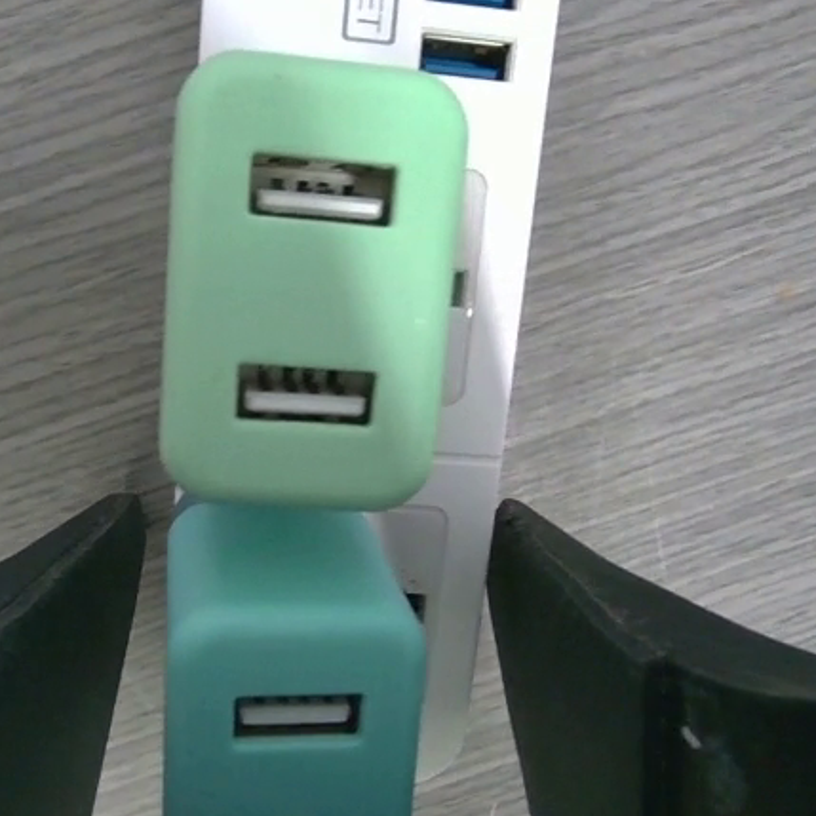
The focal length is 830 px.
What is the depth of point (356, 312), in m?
0.083
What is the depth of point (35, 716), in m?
0.097
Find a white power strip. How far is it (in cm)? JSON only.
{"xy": [349, 6], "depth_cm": 10.8}
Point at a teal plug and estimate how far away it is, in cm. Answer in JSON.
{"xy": [291, 624], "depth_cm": 8.0}
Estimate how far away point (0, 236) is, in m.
0.140
